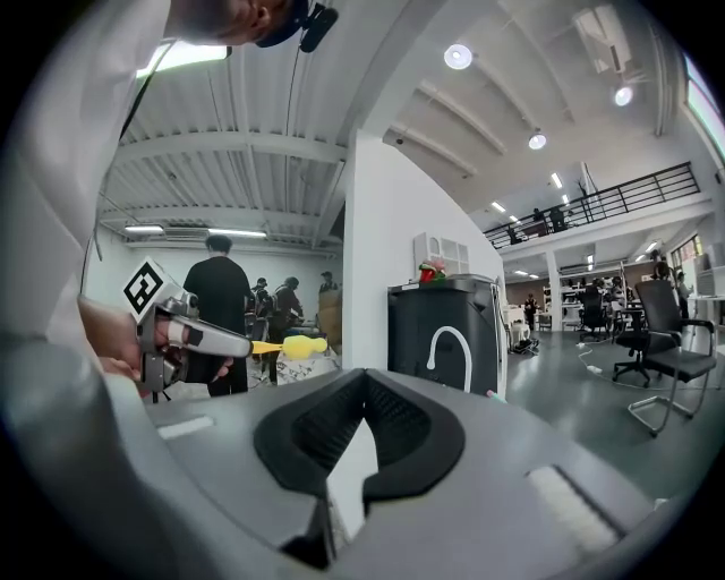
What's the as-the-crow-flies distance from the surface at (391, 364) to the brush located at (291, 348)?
999 millimeters
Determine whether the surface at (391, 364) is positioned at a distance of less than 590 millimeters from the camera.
No
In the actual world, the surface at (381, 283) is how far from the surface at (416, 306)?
269 millimeters
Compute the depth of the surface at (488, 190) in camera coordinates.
4499 millimeters
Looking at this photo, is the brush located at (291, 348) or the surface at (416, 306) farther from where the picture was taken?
The surface at (416, 306)
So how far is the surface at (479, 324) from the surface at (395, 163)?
2654 millimeters
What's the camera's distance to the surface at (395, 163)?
2343 millimeters
